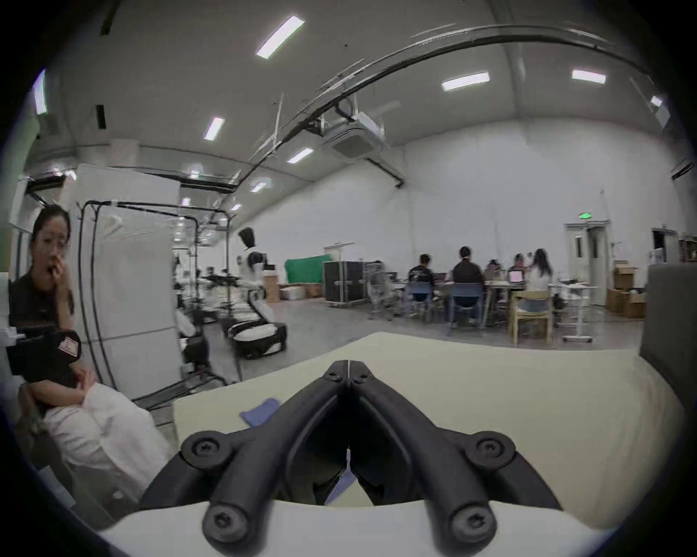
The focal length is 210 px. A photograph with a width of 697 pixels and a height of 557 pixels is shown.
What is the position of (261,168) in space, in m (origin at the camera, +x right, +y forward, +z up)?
(-3.526, 7.158, 4.510)

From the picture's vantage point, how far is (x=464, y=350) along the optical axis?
3.544 feet

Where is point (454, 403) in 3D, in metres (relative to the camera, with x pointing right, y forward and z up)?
(0.385, 0.597, -0.453)

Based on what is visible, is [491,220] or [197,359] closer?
[197,359]

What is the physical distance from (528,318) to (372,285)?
2.79m

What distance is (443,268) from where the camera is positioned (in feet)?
18.41

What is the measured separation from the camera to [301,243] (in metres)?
9.82

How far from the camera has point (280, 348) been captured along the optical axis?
2.40 m

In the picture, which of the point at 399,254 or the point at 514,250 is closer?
the point at 514,250

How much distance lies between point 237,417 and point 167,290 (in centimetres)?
130.5

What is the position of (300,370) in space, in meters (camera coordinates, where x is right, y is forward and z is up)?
(-0.246, 0.968, -0.467)

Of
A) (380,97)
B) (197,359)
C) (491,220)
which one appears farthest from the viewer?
(491,220)

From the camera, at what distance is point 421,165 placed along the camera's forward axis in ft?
19.03

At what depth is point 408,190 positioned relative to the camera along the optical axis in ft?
20.26

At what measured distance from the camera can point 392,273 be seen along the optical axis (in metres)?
4.61

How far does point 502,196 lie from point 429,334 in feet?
14.76

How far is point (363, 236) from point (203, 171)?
6841mm

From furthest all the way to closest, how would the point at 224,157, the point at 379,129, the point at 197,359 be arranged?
the point at 224,157
the point at 379,129
the point at 197,359

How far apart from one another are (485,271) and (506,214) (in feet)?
7.30

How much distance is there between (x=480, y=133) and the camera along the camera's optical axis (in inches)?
173.32

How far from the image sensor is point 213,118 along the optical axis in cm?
379.1

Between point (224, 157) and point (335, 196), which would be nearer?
point (224, 157)

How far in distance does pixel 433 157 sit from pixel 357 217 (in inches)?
139.56
